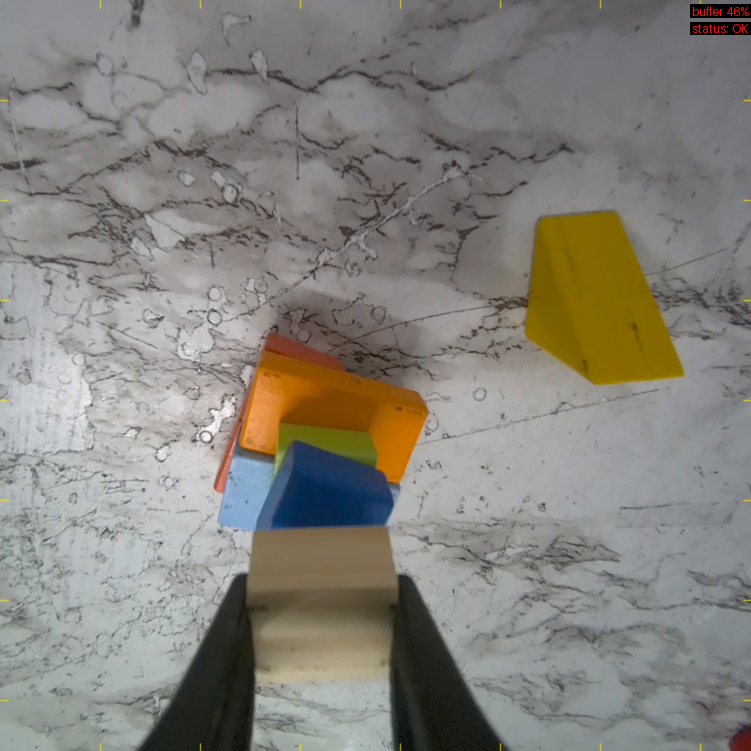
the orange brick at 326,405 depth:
13cm
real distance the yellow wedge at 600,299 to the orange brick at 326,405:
9cm
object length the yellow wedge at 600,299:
6cm
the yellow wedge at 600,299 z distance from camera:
13cm
